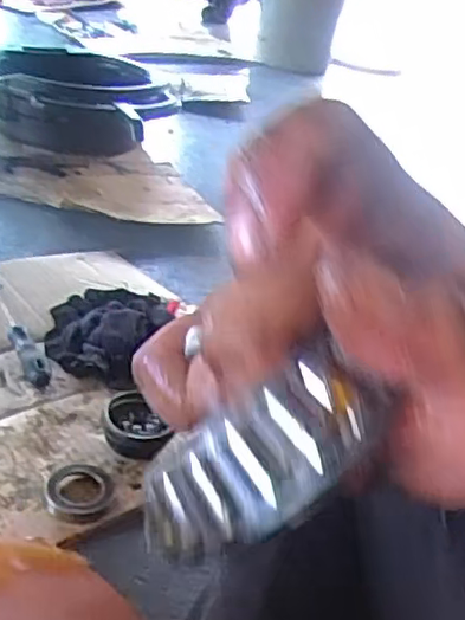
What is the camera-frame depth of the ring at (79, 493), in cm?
67.1
